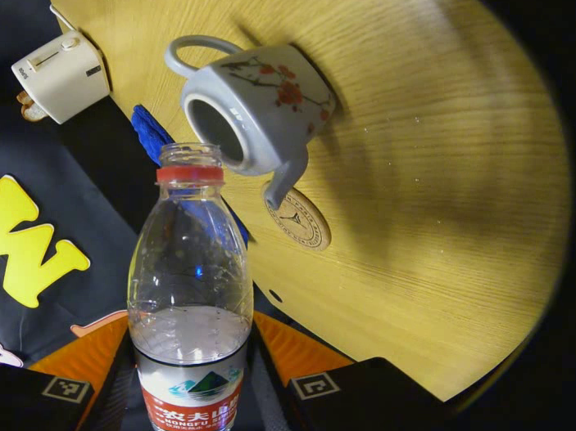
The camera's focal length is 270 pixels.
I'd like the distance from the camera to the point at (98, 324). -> 55.4 centimetres
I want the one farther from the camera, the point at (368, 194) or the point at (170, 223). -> the point at (368, 194)
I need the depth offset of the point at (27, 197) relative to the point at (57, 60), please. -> 15.1 centimetres
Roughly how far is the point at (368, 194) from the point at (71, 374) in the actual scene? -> 18.5 centimetres
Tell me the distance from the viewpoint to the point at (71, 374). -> 5.3 centimetres
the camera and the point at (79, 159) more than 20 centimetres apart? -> yes
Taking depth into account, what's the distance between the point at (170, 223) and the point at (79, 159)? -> 57.4 centimetres
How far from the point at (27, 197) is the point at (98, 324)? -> 47.4 centimetres
